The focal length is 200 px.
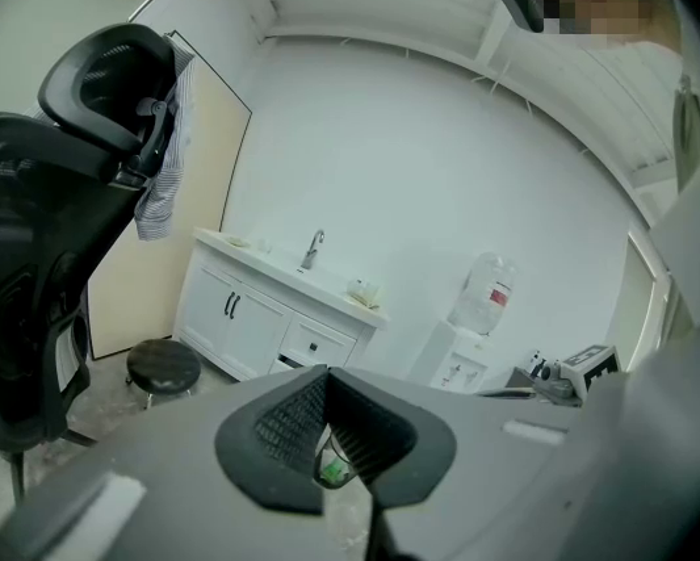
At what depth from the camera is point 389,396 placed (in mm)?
79

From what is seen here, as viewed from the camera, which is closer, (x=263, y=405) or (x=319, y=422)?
(x=263, y=405)

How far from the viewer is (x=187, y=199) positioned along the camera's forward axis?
924mm

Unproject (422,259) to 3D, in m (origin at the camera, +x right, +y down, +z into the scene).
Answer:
(0.447, -0.127, 1.201)

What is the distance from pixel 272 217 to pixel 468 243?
1.300 metres

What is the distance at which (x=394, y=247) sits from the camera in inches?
47.58

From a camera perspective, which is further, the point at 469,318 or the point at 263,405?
the point at 469,318

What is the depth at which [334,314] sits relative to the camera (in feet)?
2.642

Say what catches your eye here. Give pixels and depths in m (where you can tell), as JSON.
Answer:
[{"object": "white water dispenser", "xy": [457, 359]}, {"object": "flat beige panel", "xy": [201, 174], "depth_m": 0.971}, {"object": "cabinet door", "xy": [226, 319], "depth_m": 0.844}, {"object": "round black padded stool", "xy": [163, 367], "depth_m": 0.588}]

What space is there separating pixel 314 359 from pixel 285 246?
0.771 meters

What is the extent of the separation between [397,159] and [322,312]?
1.071 m

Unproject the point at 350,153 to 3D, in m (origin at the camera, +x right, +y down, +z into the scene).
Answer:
(0.016, -0.850, 1.181)

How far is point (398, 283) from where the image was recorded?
4.014 feet

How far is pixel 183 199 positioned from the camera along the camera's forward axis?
2.930 ft

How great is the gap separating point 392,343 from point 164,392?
4.018 ft

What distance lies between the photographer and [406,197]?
1.178 meters

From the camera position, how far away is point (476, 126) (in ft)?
3.586
